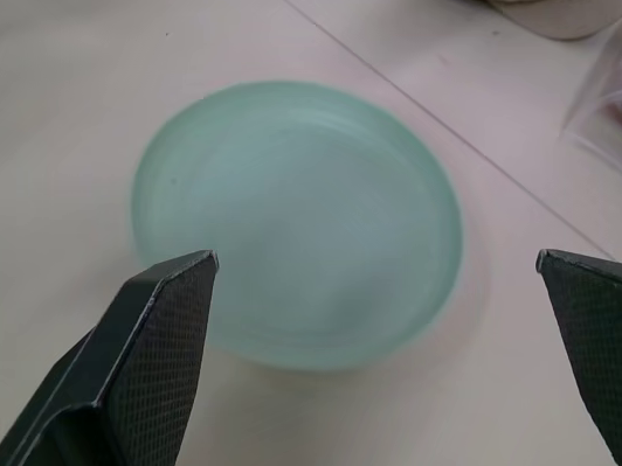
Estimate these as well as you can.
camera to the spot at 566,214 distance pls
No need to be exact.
35 cm

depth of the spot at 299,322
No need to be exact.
25 cm

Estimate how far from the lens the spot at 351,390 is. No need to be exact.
24 cm

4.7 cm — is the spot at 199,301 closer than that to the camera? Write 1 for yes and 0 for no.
0

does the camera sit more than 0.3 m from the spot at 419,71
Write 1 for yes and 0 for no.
1

